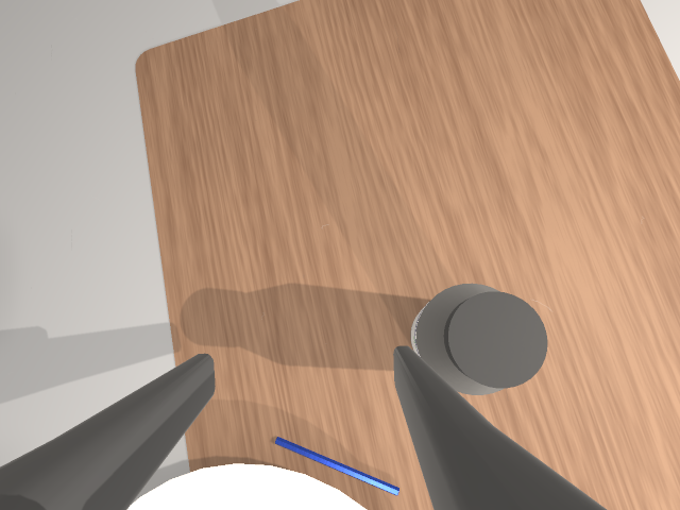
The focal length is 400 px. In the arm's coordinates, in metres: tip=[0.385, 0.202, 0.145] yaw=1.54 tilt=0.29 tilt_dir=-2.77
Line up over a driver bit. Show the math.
Driver bit: at (338, 465)
Where the gripper would land: (349, 353)
Gap right in the picture ≈ -0.010 m
Gap up in the picture ≈ -0.068 m
Picture right, in the arm's axes = (cos(yaw), sin(yaw)) = (cos(1.54), sin(1.54)) = (0.031, 1.000)
Picture up, in the arm's axes = (-sin(yaw), cos(yaw)) = (-1.000, 0.031)
Move = gap right * picture right + gap up * picture up = -0.010 * (0.031, 1.000) + (-0.068) * (-1.000, 0.031) = (0.068, -0.012) m
Target = tip + move = (0.385, 0.202) + (0.068, -0.012) = (0.453, 0.190) m
Length of the move = sqrt(0.068^2 + (-0.012)^2) = 0.069 m
Lined up before the move (within 0.02 m)? 0.069 >= 0.02, so no
